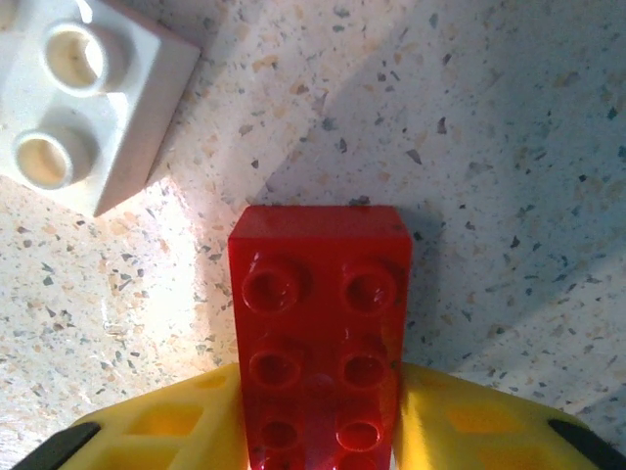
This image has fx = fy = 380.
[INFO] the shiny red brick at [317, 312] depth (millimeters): 69
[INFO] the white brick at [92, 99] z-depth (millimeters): 56
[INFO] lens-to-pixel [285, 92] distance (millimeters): 73
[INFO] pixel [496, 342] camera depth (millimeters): 94
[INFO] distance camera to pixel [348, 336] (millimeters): 70
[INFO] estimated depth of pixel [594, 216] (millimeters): 81
